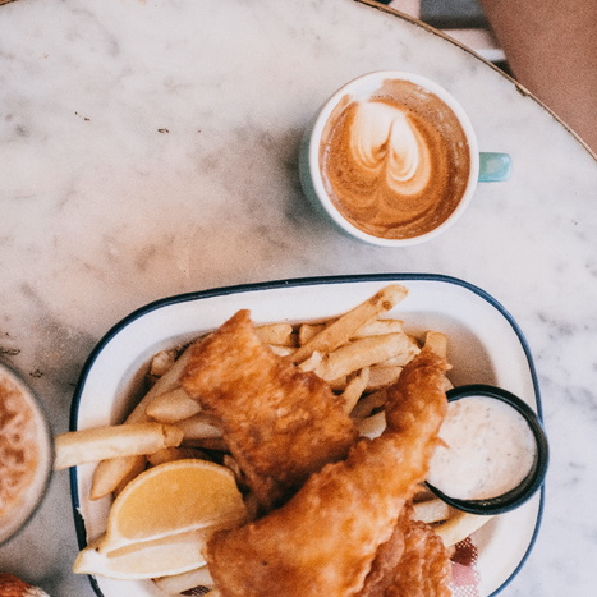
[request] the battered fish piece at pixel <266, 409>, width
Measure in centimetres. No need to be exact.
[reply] 5 cm
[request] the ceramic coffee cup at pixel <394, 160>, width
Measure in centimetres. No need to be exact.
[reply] 8 cm
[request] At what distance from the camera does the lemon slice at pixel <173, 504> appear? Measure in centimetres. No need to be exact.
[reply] 42 cm
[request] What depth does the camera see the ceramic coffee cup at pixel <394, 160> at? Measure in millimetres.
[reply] 437 mm
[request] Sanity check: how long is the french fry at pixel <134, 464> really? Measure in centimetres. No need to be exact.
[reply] 8 cm
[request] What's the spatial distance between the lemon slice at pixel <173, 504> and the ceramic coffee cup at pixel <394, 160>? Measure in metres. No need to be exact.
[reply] 0.20 m
